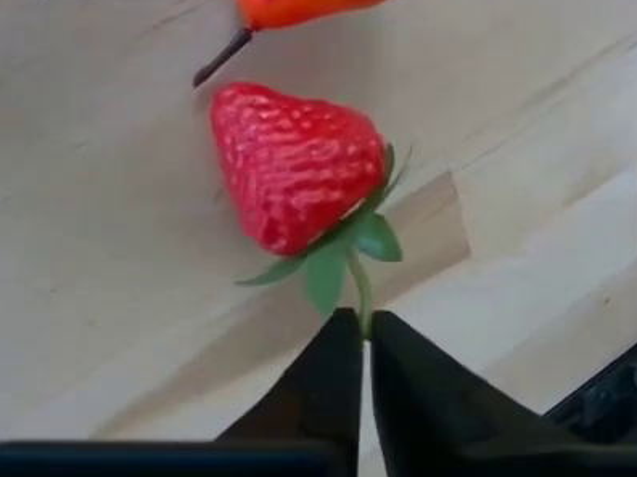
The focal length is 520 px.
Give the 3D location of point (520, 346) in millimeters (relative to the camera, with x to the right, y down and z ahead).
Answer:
(74, 40, 191)

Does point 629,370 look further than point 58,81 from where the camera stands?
Yes

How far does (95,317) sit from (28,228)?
0.080 feet

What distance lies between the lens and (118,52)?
92 mm

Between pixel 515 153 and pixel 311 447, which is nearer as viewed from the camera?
pixel 311 447

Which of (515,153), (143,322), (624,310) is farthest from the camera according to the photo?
(624,310)

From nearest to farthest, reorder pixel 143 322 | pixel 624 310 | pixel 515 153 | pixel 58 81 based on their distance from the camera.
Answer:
pixel 58 81 < pixel 143 322 < pixel 515 153 < pixel 624 310

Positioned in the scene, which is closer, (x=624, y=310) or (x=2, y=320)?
(x=2, y=320)

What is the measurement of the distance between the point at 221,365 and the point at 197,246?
35 millimetres

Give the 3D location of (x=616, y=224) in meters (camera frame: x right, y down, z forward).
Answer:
(0.106, -0.005, 0.185)

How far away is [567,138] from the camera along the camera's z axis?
0.154m

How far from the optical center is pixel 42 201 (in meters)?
0.097

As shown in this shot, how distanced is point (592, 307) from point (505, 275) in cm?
5.8

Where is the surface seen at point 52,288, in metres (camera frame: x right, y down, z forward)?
(-0.054, 0.010, 0.104)

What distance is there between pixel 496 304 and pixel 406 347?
101mm

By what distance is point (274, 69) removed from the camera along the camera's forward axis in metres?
0.106

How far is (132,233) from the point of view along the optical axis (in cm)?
10.7

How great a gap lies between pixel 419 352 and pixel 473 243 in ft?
0.270

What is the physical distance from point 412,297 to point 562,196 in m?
0.059

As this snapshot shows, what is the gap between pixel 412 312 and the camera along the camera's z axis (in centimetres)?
15.6

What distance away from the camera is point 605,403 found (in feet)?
0.734

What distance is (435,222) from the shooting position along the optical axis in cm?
14.5

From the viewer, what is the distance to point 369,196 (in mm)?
98
